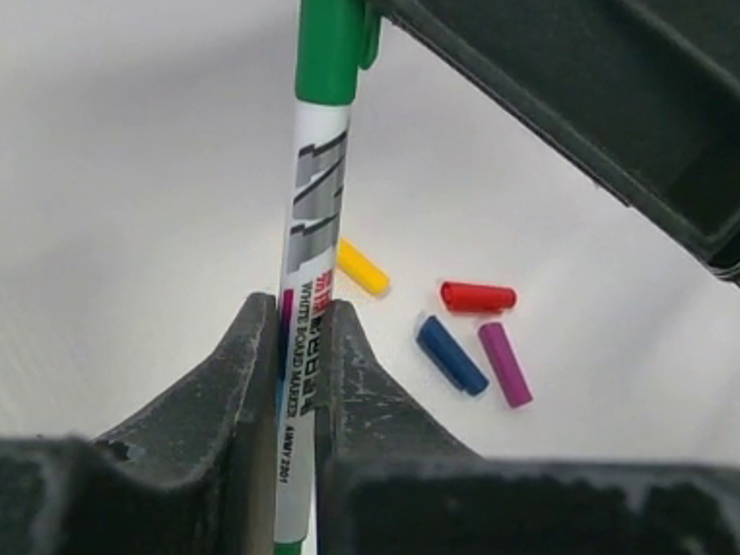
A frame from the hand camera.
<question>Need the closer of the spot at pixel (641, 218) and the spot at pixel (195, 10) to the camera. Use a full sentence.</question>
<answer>Comparing how far the spot at pixel (641, 218) and the spot at pixel (195, 10) are from the camera, the nearer is the spot at pixel (195, 10).</answer>
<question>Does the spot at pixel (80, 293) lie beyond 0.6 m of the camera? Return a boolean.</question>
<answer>False</answer>
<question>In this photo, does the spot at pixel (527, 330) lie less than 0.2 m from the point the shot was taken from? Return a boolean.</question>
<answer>False</answer>
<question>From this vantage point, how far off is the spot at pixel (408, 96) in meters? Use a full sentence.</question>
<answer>From the look of it, the spot at pixel (408, 96) is 0.430 m from the camera.</answer>
